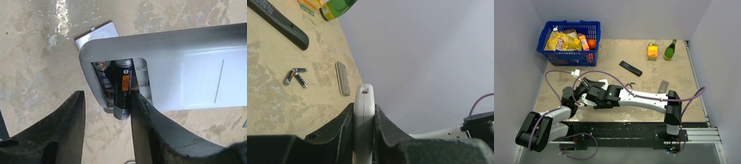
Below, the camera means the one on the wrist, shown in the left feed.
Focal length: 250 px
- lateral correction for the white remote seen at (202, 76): Right
